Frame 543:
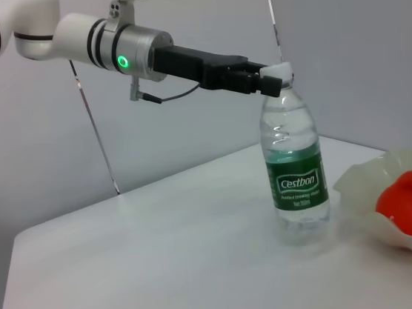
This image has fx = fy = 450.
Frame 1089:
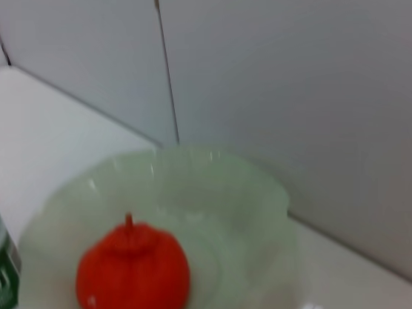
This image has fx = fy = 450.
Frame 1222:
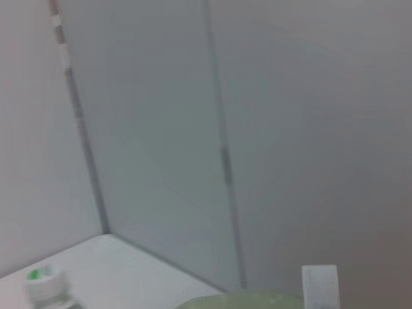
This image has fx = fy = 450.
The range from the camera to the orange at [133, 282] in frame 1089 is 32.8cm.
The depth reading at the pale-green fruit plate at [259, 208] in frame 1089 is 39.6cm.
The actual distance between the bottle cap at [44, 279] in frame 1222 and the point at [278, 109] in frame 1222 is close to 26.1cm.
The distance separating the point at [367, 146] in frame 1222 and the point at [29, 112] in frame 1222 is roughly 60.6cm.
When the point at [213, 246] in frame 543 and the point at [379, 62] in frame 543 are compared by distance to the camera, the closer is the point at [213, 246] in frame 543.
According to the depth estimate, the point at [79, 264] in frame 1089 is 34.5cm from the camera.
